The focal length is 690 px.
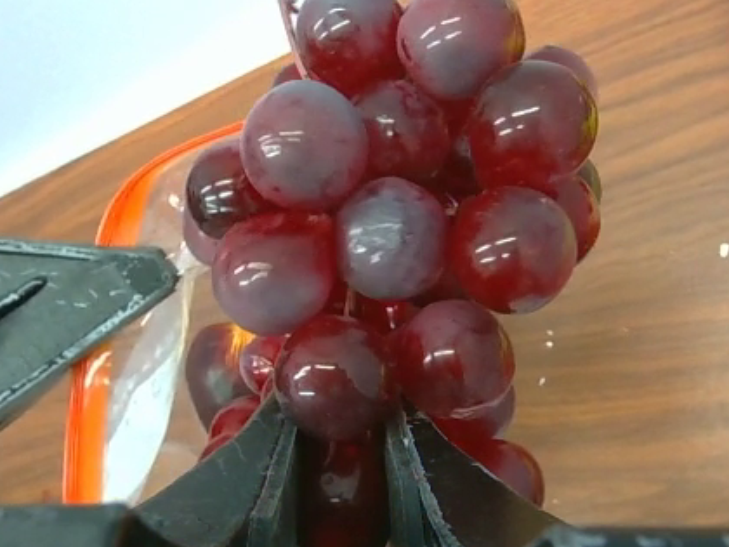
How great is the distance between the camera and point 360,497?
106 mm

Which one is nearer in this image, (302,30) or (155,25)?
(302,30)

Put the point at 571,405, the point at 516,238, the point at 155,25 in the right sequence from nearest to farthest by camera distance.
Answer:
the point at 516,238
the point at 571,405
the point at 155,25

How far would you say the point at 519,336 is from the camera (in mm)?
371

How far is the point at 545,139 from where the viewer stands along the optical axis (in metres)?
0.110

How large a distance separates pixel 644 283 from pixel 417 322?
0.877 ft

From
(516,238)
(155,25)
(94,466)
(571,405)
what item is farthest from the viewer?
(155,25)

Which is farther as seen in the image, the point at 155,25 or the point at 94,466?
the point at 155,25

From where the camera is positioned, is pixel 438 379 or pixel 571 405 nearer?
pixel 438 379

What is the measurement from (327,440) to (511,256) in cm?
4.1

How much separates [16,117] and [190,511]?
1.965 ft

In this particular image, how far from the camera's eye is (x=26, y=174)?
0.641m

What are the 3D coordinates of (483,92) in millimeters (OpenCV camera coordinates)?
(20, -30, 115)

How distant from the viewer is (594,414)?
343mm

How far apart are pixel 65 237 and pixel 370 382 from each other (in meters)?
0.559

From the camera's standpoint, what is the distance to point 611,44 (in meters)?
0.383

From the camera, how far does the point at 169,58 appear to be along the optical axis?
532 mm

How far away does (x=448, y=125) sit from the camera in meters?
0.119

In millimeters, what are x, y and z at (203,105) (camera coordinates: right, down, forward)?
(-126, -131, 540)

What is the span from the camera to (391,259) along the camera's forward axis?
0.107 meters

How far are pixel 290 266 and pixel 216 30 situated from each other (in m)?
0.453

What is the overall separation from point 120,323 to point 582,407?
244 millimetres

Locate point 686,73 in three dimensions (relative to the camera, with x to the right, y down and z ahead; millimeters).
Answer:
(166, -102, 359)
